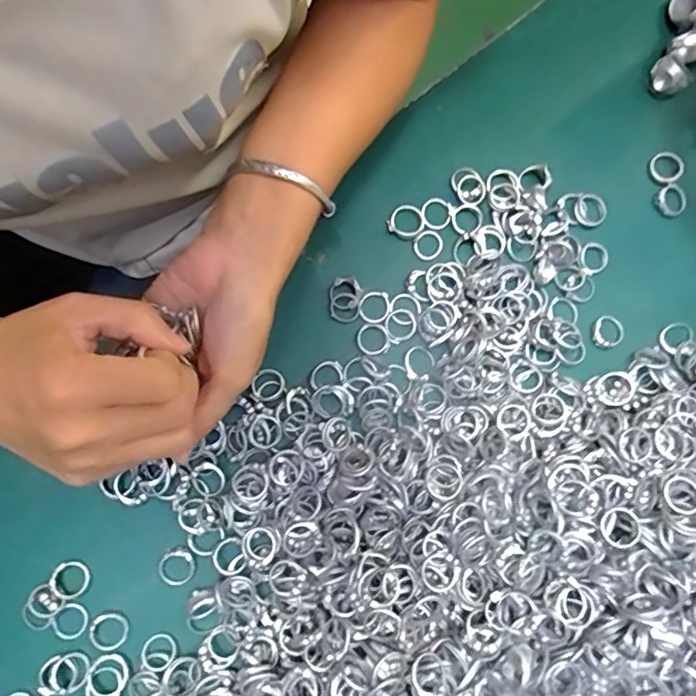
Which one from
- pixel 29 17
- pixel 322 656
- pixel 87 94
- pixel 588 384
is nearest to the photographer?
pixel 29 17

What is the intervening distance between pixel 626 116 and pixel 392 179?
0.582ft

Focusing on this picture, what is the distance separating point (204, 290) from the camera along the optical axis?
0.290 metres

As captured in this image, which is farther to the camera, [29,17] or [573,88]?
[573,88]

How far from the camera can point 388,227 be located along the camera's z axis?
36.7 centimetres

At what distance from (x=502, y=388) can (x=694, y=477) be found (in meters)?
0.115

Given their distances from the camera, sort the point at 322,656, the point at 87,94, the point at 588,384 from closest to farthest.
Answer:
the point at 87,94 → the point at 322,656 → the point at 588,384

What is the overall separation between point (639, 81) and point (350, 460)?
33.6cm

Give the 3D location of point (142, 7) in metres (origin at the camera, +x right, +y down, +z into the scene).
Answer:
(-0.075, -0.124, 0.203)

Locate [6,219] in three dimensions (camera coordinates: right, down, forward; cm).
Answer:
(-17.0, -6.4, 27.7)

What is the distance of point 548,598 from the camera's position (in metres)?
0.310

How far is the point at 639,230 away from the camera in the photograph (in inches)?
15.14

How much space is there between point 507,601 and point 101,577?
0.235m

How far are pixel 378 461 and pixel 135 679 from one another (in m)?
0.187

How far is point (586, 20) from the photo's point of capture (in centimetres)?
40.0

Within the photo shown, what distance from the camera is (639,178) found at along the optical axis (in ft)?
1.253

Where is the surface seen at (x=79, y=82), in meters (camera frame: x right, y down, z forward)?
(-0.106, -0.105, 0.220)

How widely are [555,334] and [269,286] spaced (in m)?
0.191

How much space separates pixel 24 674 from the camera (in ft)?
1.045

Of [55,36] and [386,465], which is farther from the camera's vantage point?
[386,465]

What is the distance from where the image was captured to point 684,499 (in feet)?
1.017

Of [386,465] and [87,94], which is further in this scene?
[386,465]

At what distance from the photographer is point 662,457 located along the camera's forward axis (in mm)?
318
